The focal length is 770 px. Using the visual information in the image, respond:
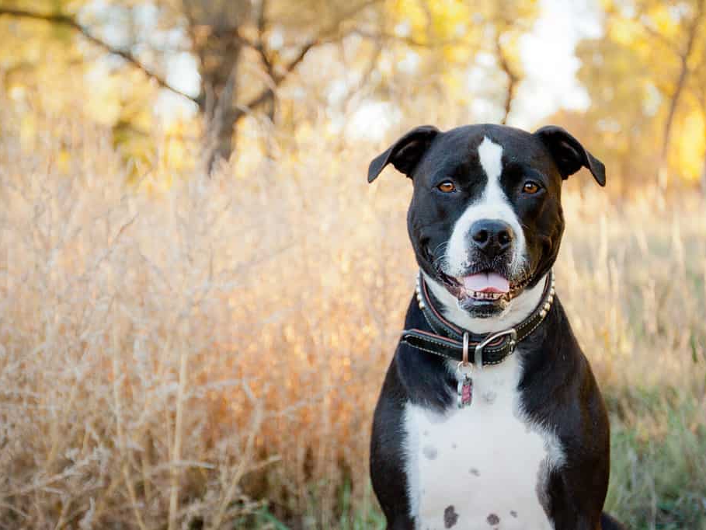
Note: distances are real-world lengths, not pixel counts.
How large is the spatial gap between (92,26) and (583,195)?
722 cm

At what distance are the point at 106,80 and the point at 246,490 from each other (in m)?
6.52

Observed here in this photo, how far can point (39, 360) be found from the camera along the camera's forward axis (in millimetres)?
2716

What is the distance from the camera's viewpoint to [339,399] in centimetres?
359

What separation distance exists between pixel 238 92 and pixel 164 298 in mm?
8465

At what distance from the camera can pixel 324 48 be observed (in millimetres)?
4205

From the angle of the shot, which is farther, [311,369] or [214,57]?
[214,57]

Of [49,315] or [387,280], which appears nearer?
[49,315]

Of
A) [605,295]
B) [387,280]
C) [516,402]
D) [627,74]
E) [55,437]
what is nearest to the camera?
[516,402]

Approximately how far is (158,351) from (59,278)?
0.52m

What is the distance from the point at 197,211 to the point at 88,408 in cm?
83

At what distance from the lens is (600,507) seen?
224cm

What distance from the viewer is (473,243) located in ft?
7.07

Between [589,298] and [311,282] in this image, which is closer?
[311,282]

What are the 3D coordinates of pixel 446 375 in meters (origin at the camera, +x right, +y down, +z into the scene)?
(0.28, 0.33, 2.30)

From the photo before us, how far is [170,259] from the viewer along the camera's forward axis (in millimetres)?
3041

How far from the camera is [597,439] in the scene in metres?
2.23

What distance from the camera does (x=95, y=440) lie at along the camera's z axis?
314cm

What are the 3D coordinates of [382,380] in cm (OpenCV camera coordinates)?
(14, 54, 361)

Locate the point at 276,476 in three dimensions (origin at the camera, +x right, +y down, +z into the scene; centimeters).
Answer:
(-36, 100, 362)

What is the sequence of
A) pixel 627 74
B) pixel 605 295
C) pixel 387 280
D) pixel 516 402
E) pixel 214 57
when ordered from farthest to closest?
pixel 627 74, pixel 214 57, pixel 605 295, pixel 387 280, pixel 516 402

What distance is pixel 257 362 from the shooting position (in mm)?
3560

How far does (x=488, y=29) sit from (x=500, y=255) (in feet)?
39.8
